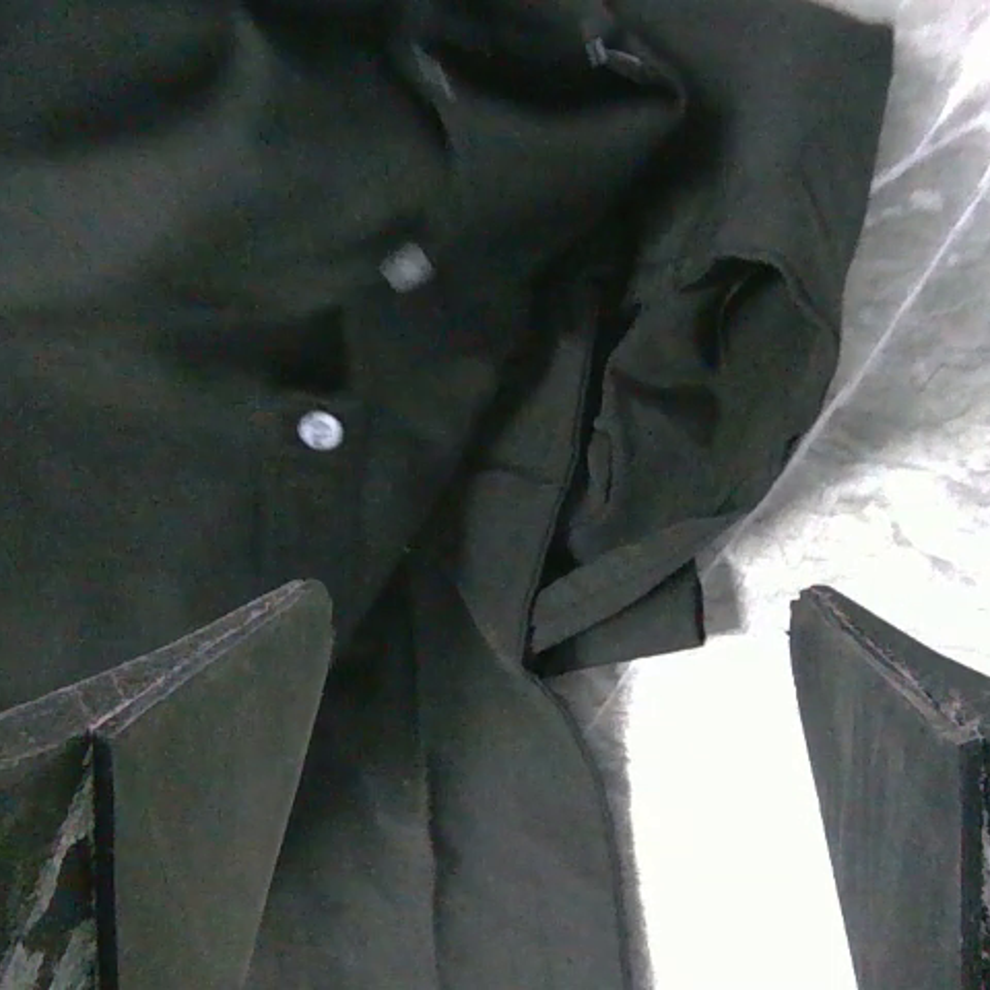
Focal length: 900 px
Question: Is the gripper pointing at the pale button located at (318, 427) tightly enough, meaning within 2 inches? Return a boolean.
Answer: False

Question: Would the hand remain short of the pale button located at (318, 427) following a 2 inches forward move along its axis? Return a boolean.
Answer: True

